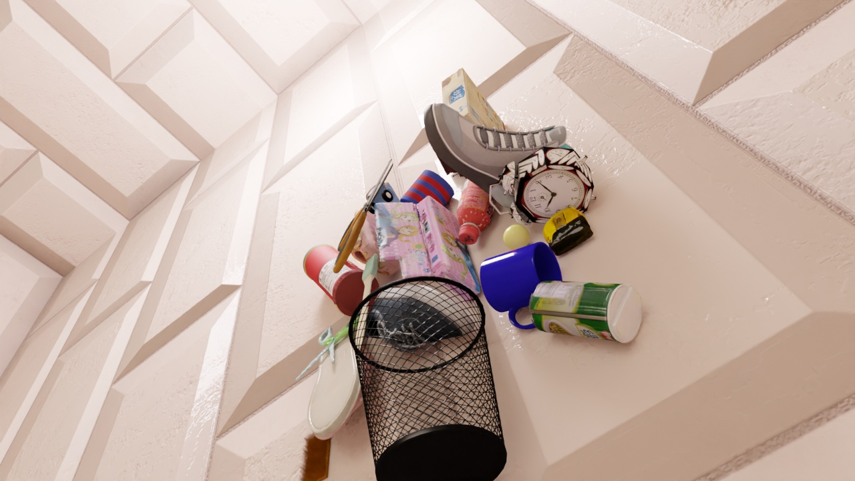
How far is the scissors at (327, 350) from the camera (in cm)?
103.0
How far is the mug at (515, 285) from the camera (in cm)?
83.4
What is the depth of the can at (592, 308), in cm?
73.8
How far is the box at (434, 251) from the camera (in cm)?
99.8
